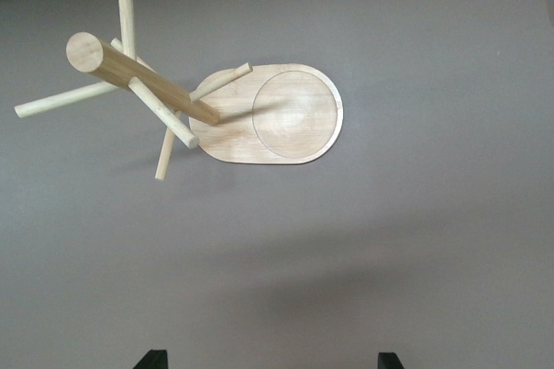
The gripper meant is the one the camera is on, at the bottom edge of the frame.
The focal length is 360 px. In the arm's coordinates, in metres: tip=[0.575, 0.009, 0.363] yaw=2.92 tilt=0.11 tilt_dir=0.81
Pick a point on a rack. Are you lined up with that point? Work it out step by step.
Rack: at (275, 115)
Spot straight below the gripper: (303, 221)
Gap right in the picture ~ -0.037 m
Gap up in the picture ~ 0.152 m
Picture right, in the arm's axes = (cos(yaw), sin(yaw)) = (cos(2.92), sin(2.92)) = (-0.976, 0.220)
Picture up, in the arm's axes = (-sin(yaw), cos(yaw)) = (-0.220, -0.976)
Move = gap right * picture right + gap up * picture up = -0.037 * (-0.976, 0.220) + 0.152 * (-0.220, -0.976) = (0.003, -0.156) m
Target = tip + move = (0.575, 0.009) + (0.003, -0.156) = (0.578, -0.147) m
Length of the move = sqrt(0.003**2 + (-0.156)**2) = 0.156 m
Lined up (within 0.02 m)? 0.156 >= 0.02, so no
